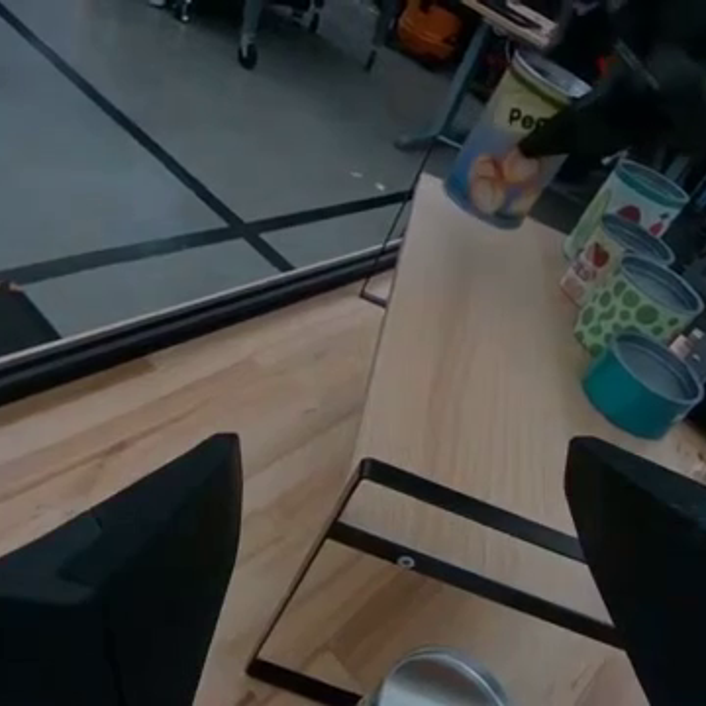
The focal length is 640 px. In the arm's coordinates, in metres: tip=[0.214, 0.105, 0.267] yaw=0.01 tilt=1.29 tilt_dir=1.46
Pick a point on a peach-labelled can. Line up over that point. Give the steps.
Peach-labelled can: pixel (504, 146)
Spot straight below the gripper: below the image
Error right in the image: about 0.105 m
Error up in the image: about 0.349 m
Image right, in the arm's axes = (cos(yaw), sin(yaw)) = (cos(0.01), sin(0.01)) = (1.000, 0.010)
Image up, in the arm's axes = (-sin(yaw), cos(yaw)) = (-0.010, 1.000)
Move = error right * image right + error up * image up = 0.105 * (1.000, 0.010) + 0.349 * (-0.010, 1.000) = (0.102, 0.350) m
Goal = tip + move = (0.214, 0.105) + (0.102, 0.350) = (0.316, 0.455) m
Distance to move = sqrt(0.102^2 + 0.350^2) = 0.365 m
Lined up already (within 0.02 m)? 0.365 >= 0.02, so no
